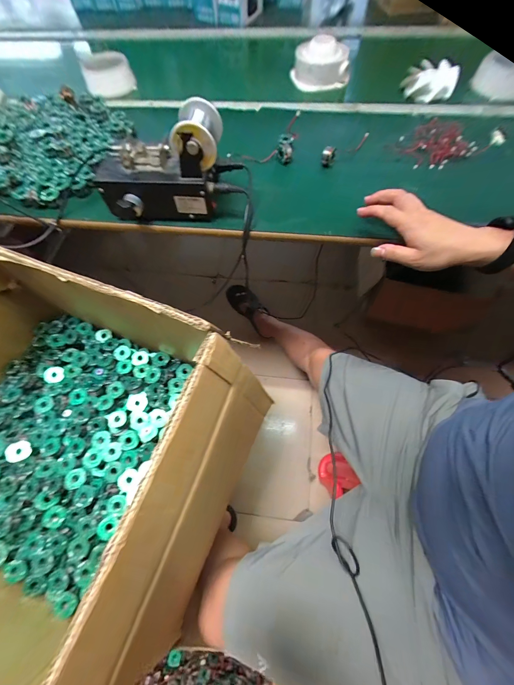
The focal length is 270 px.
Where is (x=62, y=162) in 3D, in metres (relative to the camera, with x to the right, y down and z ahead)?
(-0.391, -0.361, 0.538)

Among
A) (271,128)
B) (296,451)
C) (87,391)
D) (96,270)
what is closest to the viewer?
(87,391)

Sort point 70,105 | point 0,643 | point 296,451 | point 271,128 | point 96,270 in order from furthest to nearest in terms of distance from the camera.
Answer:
point 96,270 > point 296,451 > point 271,128 > point 70,105 > point 0,643

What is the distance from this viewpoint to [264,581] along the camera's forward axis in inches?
17.47

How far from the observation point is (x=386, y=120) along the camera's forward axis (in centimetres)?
67.0

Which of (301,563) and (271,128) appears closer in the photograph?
(301,563)

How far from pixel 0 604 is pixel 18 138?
859 millimetres

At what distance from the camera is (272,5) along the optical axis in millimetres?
854

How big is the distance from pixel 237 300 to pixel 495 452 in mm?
1010

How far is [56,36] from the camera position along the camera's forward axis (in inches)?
36.82

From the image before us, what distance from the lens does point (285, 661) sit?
390 mm

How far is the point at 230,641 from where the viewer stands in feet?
1.332

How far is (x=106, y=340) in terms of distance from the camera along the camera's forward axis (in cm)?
57.8

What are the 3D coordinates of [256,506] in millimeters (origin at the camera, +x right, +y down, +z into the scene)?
(-1, 580, 946)

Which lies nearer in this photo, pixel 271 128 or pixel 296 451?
pixel 271 128

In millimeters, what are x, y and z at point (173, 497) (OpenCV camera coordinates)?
(-98, 182, 315)

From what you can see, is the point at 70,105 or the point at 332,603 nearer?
the point at 332,603

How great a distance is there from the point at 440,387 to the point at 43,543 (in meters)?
0.728

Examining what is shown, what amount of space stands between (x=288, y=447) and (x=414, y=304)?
75.2 centimetres

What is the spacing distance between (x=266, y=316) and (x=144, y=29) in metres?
1.097

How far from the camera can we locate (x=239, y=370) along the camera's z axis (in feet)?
1.292

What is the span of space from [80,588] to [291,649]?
33.1 cm

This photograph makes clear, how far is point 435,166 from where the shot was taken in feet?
1.782
